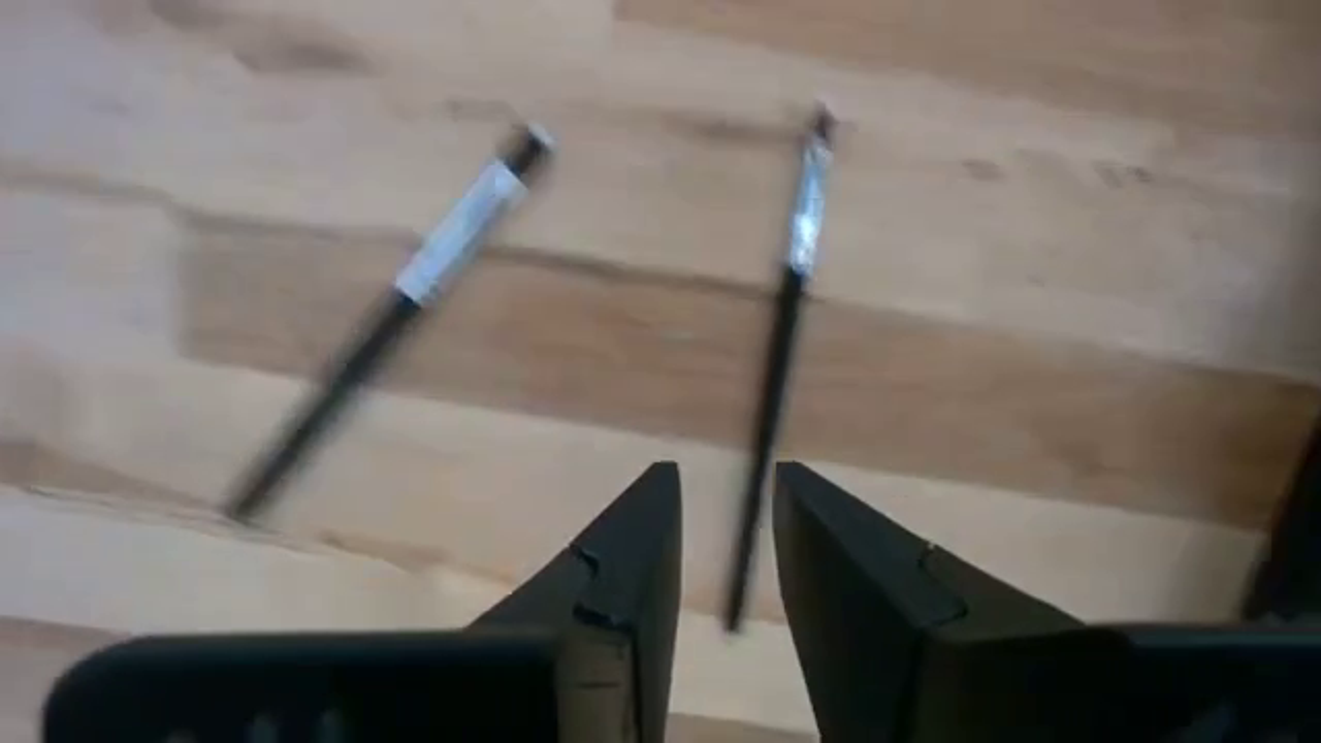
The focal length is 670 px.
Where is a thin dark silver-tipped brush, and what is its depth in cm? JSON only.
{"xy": [818, 147], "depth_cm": 16.2}
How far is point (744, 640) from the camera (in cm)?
19.7
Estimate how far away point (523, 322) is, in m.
0.174
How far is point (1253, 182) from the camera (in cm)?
16.3
